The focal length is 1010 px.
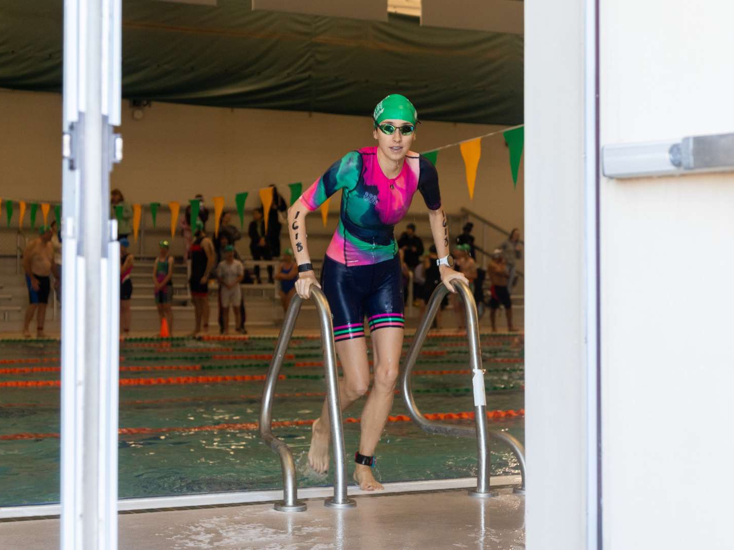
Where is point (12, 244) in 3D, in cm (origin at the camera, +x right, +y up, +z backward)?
(-684, 59, -1967)

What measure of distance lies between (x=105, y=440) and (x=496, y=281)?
1543 centimetres

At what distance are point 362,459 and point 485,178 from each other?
1897 centimetres

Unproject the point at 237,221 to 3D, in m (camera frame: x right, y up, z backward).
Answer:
(-2.68, 1.10, -20.97)

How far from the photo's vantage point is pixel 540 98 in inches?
84.4

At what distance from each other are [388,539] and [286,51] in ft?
39.5

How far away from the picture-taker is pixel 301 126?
22.4 metres

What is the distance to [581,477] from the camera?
6.56 feet

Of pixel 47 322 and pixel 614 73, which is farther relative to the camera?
pixel 47 322

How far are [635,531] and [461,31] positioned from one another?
14.2 metres

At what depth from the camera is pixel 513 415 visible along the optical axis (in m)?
7.79

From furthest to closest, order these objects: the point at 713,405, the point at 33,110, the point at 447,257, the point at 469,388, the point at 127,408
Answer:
the point at 33,110, the point at 469,388, the point at 127,408, the point at 447,257, the point at 713,405

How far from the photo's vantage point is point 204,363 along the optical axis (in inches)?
478

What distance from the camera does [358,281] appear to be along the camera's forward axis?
4.85 meters

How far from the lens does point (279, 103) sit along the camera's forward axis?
598 inches

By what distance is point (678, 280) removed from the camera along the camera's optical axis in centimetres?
187

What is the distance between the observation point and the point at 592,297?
197 cm

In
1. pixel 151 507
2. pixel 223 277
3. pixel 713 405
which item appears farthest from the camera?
pixel 223 277

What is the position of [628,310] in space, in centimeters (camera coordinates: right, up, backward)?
(50, -7, -193)

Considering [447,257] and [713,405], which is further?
[447,257]

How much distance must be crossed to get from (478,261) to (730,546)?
20523 millimetres

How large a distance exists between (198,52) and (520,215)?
10.8m
